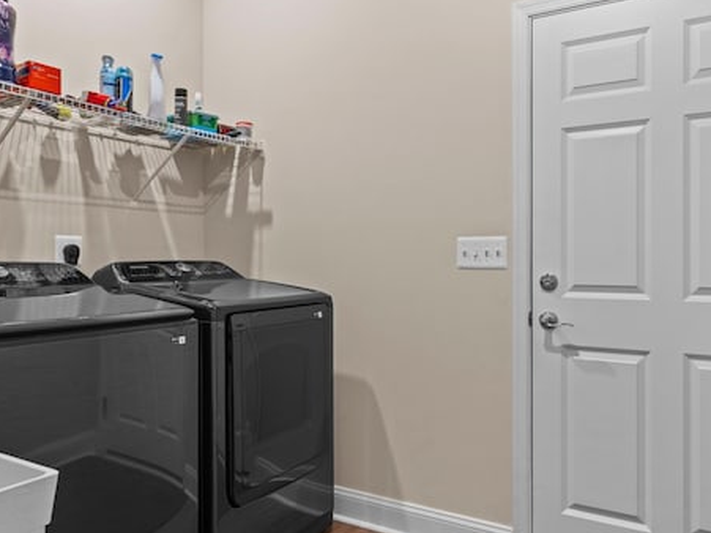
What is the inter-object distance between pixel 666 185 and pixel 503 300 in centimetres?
65

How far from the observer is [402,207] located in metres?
2.44

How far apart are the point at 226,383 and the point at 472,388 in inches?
34.8

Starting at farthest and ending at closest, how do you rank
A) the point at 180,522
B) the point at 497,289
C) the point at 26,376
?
1. the point at 497,289
2. the point at 180,522
3. the point at 26,376

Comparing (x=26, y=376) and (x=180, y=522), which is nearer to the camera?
(x=26, y=376)

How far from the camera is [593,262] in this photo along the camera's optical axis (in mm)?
2035

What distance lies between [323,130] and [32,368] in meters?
1.56

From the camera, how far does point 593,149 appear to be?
6.67 ft

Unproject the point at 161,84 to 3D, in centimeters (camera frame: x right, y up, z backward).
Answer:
(-78, 74, -257)

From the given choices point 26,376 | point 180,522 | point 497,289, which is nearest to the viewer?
point 26,376

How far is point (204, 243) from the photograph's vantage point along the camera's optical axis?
3.05m

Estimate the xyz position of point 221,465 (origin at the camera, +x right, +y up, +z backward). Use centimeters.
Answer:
(-41, -61, -195)

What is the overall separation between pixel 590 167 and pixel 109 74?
5.88ft

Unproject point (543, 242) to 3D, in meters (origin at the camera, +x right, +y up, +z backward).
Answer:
(0.65, 0.08, -2.12)

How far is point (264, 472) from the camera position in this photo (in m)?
2.08

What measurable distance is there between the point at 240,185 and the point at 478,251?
123 cm

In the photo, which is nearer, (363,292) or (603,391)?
(603,391)

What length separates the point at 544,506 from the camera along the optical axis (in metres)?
2.13

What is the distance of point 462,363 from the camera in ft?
7.51

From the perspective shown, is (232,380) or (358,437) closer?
(232,380)

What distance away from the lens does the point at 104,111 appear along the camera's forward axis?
7.42 feet

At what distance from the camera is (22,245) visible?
2335 millimetres

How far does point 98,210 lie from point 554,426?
6.40 feet
